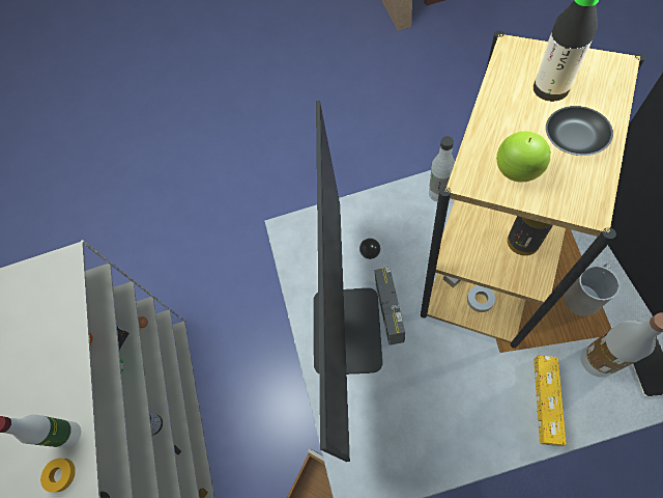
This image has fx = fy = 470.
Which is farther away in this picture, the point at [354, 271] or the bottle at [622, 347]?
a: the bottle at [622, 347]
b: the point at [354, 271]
b
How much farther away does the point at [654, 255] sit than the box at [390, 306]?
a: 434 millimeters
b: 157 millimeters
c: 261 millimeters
a
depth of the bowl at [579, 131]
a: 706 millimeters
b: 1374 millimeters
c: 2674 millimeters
a
